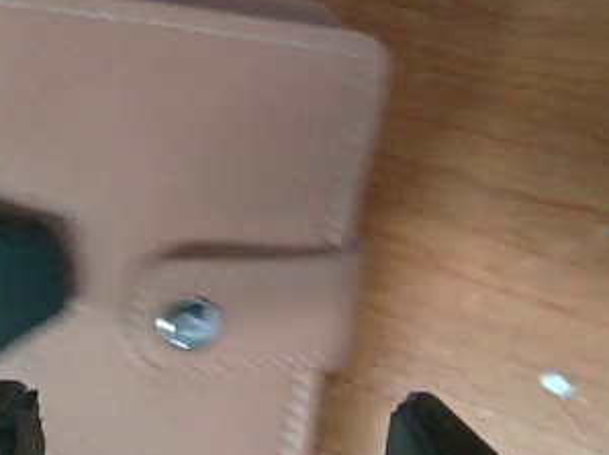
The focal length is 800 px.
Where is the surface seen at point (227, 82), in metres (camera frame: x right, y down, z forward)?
(-0.012, -0.022, 0.122)

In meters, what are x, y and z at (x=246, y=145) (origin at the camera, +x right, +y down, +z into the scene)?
(-0.009, -0.013, 0.126)

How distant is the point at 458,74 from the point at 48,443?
0.336ft

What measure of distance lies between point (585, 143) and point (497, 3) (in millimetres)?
31

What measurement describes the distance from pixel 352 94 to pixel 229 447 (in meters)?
0.066

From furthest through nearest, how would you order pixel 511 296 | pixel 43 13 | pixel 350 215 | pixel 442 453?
pixel 511 296 → pixel 350 215 → pixel 43 13 → pixel 442 453

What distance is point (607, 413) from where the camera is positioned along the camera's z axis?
0.153 metres

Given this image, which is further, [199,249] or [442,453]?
[199,249]

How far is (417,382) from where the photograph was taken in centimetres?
16.6

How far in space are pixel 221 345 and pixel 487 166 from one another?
61mm

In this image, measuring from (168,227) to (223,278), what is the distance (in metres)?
0.012

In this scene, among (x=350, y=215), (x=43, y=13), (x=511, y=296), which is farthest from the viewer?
(x=511, y=296)

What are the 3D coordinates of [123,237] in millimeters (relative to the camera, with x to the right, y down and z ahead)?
(-29, 2, 128)

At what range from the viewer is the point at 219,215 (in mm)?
130

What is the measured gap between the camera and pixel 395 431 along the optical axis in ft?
0.314

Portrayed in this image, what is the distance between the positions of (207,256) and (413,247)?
0.049m

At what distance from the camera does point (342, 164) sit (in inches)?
5.11

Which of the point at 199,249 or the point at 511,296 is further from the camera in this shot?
the point at 511,296

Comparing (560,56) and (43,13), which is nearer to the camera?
(43,13)

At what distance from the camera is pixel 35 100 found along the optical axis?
118mm

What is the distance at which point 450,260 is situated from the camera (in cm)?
16.1

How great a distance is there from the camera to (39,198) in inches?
4.88

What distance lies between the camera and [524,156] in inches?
6.06
